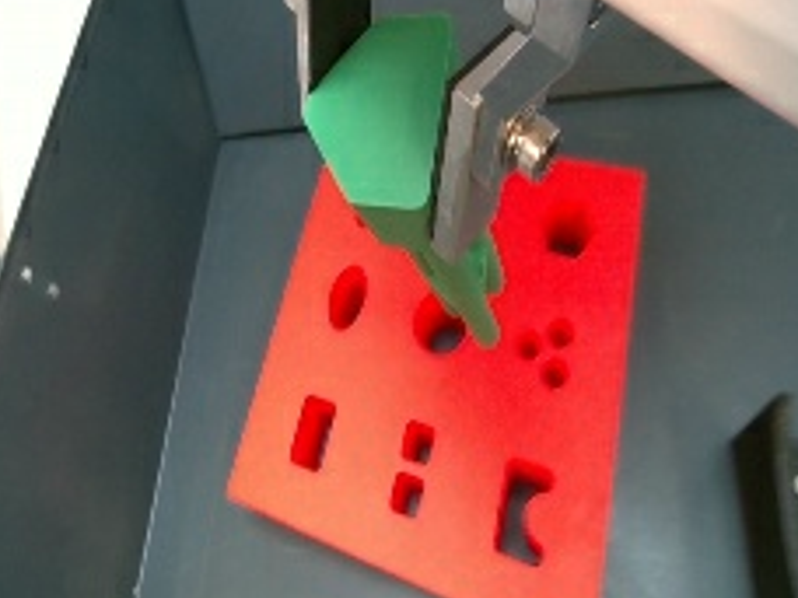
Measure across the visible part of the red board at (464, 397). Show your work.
True size ≈ 22.7 cm
Opposite edges: (265, 375), (617, 414)
Apparent size = √((617 − 265)² + (414 − 375)²) = 354 px
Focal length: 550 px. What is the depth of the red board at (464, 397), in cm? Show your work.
Distance = focal length × true size / apparent size = 550 × 22.7 / 354 = 35.3 cm
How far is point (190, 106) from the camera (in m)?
0.514
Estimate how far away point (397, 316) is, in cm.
37.6
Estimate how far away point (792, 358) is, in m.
0.346
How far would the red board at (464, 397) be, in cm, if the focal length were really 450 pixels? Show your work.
Distance = focal length × true size / apparent size = 450 × 22.7 / 354 = 28.9 cm
